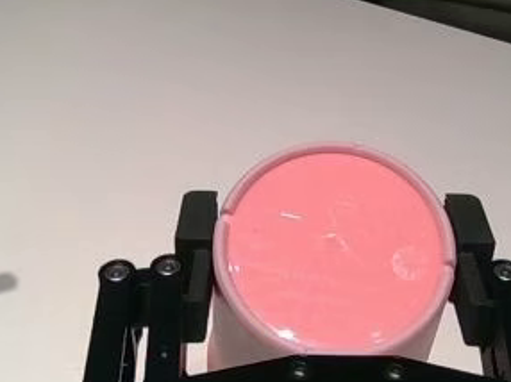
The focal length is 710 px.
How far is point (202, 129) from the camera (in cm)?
40.8
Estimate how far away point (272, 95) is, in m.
0.43
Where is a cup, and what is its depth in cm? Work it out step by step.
Location: (331, 268)
Edges: (213, 260), (454, 248)
Size in pixels = sqrt((454 - 213)^2 + (260 - 248)^2) = 241 px
Physical size ≈ 5.3 cm
Distance from the camera = focal length * physical size / size in pixels = 710 * 5.3 / 241 = 15.6 cm
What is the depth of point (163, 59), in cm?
46.7
